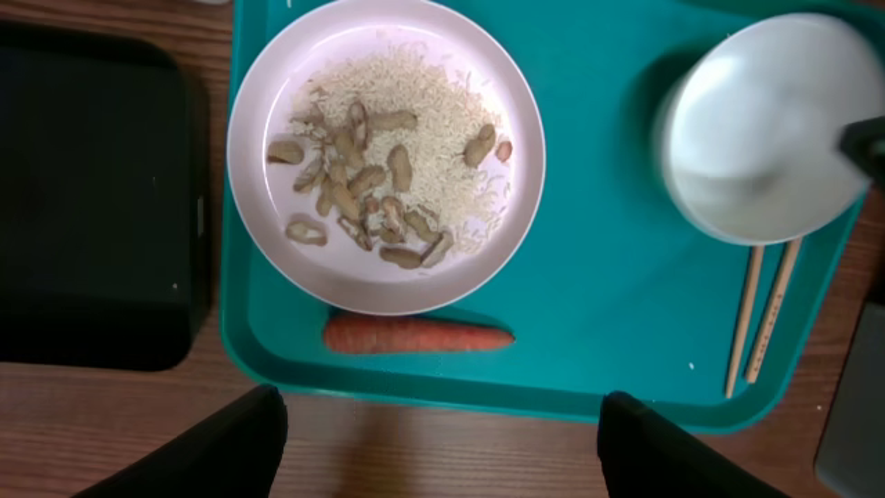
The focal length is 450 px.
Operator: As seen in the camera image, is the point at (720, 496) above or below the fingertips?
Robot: In the camera image, the point at (720, 496) is below the fingertips.
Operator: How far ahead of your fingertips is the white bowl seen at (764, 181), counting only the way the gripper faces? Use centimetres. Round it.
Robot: Around 20 cm to go.
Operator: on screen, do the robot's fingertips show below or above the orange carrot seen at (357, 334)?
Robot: The robot's fingertips appear below the orange carrot seen at (357, 334) in the photo.
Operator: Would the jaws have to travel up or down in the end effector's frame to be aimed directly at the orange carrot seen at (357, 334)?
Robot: The gripper should go down.
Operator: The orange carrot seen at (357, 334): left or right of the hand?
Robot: It's left for the orange carrot seen at (357, 334).
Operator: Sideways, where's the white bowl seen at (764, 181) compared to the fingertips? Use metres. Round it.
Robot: Maybe 0.20 m to the right.
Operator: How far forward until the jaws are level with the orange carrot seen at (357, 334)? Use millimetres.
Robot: Approximately 163 mm.
